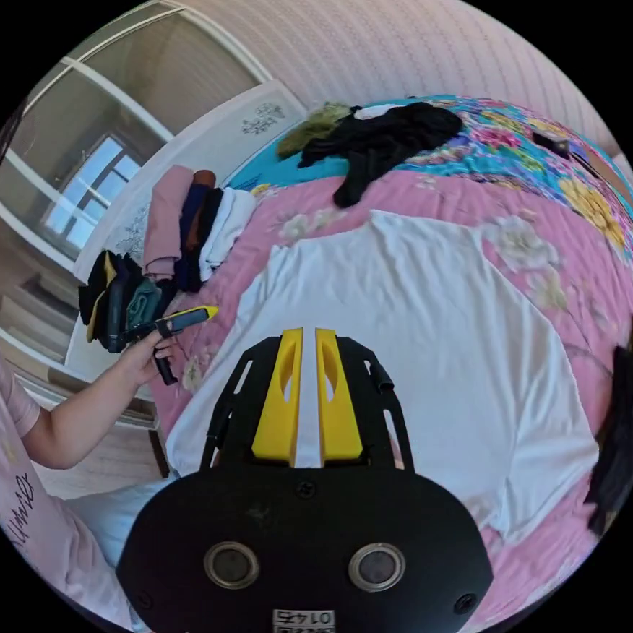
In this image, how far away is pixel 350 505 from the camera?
37 millimetres

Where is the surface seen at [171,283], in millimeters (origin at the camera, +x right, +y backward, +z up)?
(-390, -461, 96)

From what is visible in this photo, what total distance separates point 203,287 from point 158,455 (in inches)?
56.67

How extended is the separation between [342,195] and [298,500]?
42.3cm

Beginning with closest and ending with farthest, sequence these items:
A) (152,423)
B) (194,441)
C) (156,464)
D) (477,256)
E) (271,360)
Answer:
(271,360)
(477,256)
(194,441)
(156,464)
(152,423)

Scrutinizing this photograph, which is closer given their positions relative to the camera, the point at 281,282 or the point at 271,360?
the point at 271,360

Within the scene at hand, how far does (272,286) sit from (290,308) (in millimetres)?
68

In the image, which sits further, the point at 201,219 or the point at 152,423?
the point at 152,423

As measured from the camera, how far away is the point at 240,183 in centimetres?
84.8

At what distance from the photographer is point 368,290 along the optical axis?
256 mm

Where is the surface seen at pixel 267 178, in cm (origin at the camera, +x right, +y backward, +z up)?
(-19.0, -69.4, 55.2)

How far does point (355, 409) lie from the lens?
7.0cm

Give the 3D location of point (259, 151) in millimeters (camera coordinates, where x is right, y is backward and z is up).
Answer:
(-322, -945, 981)

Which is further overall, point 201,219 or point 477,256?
point 201,219

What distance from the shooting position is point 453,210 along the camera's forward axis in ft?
0.777

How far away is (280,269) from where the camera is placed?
0.357 metres

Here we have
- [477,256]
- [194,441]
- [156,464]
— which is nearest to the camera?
[477,256]

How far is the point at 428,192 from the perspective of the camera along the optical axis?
0.275 metres

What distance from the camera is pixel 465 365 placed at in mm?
162

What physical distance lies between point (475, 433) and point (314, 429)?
168mm

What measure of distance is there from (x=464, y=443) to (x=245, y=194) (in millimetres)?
689

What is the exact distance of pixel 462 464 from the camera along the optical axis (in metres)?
0.121

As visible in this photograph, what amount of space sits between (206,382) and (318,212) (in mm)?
383
